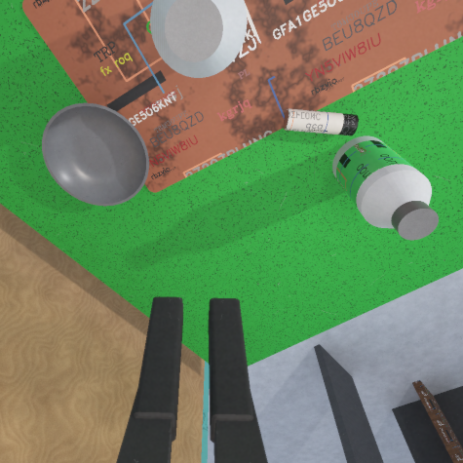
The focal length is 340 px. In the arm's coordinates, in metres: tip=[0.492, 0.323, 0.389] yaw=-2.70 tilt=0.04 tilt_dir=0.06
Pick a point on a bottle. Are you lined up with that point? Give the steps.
Bottle: at (198, 34)
Where the gripper would land: (211, 88)
Gap right in the image: about -0.006 m
Gap up in the image: about 0.057 m
Image right, in the arm's axes = (cos(yaw), sin(yaw)) = (cos(-2.70), sin(-2.70)) = (-0.904, -0.427)
Image up, in the arm's axes = (-sin(yaw), cos(yaw)) = (0.427, -0.904)
Move = gap right * image right + gap up * image up = -0.006 * (-0.904, -0.427) + 0.057 * (0.427, -0.904) = (0.030, -0.049) m
New position = tip + move = (0.492, 0.323) + (0.030, -0.049) = (0.522, 0.274) m
Length of the move = sqrt(0.030^2 + (-0.049)^2) = 0.057 m
Lined up (within 0.02 m)? 0.057 >= 0.02, so no
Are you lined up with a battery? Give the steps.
Battery: at (321, 122)
Where the gripper would land: (211, 88)
Gap right in the image: about 0.111 m
Gap up in the image: about -0.025 m
Image right, in the arm's axes = (cos(yaw), sin(yaw)) = (cos(-2.70), sin(-2.70)) = (-0.904, -0.427)
Image up, in the arm's axes = (-sin(yaw), cos(yaw)) = (0.427, -0.904)
Move = gap right * image right + gap up * image up = 0.111 * (-0.904, -0.427) + (-0.025) * (0.427, -0.904) = (-0.111, -0.025) m
New position = tip + move = (0.492, 0.323) + (-0.111, -0.025) = (0.381, 0.298) m
Length of the move = sqrt((-0.111)^2 + (-0.025)^2) = 0.114 m
Lined up (within 0.02 m)? 0.114 >= 0.02, so no
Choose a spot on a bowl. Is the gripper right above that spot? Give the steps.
Bowl: at (95, 154)
Where the gripper would land: (211, 88)
Gap right in the image: about -0.129 m
Gap up in the image: about -0.073 m
Image right, in the arm's axes = (cos(yaw), sin(yaw)) = (cos(-2.70), sin(-2.70)) = (-0.904, -0.427)
Image up, in the arm's axes = (-sin(yaw), cos(yaw)) = (0.427, -0.904)
Move = gap right * image right + gap up * image up = -0.129 * (-0.904, -0.427) + (-0.073) * (0.427, -0.904) = (0.085, 0.121) m
New position = tip + move = (0.492, 0.323) + (0.085, 0.121) = (0.577, 0.444) m
Length of the move = sqrt(0.085^2 + 0.121^2) = 0.148 m
Lined up (within 0.02 m)? 0.148 >= 0.02, so no
